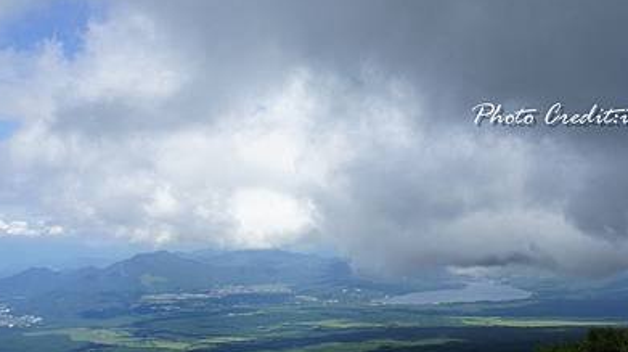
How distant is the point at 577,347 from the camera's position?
25822mm

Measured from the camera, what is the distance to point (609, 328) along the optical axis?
2833 centimetres

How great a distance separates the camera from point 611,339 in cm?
2539

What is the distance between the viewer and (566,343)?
3057 cm

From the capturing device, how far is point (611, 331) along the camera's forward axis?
26.6 meters
